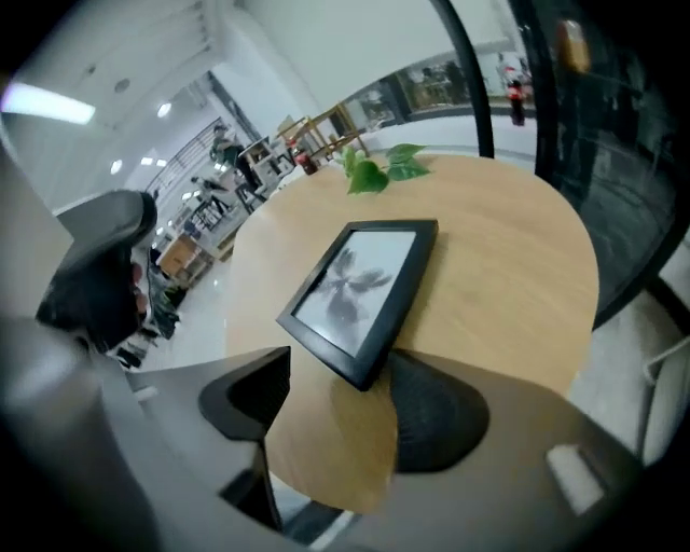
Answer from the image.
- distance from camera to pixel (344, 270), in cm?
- I'd estimate 16.1 cm.
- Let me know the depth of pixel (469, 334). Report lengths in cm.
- Close to 8.5 cm.
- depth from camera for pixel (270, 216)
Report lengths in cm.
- Somewhere near 50.0 cm.
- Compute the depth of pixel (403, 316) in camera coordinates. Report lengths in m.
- That's 0.106 m.
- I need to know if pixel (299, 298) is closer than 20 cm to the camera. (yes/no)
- Yes
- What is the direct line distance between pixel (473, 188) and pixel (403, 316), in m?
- Roughly 0.191 m in a straight line.
